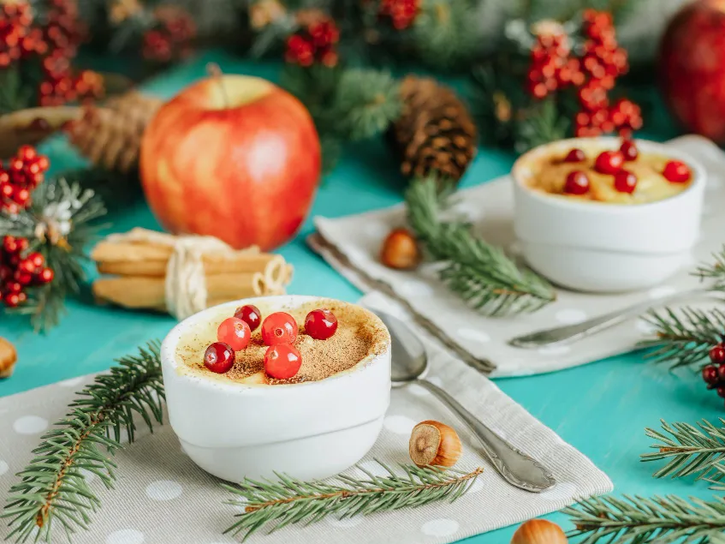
Range to the red apple @ column 232, row 161?
1: 16.8cm
2: 34.8cm
3: 72.0cm
3
what depth is the creamy dessert @ column 282, row 343 at
1: 56.3cm
2: 38.5cm
1
Pick the nearer of the spruce sprig @ column 341, row 496 and the metal spoon @ column 623, row 314.
1: the metal spoon
2: the spruce sprig
2
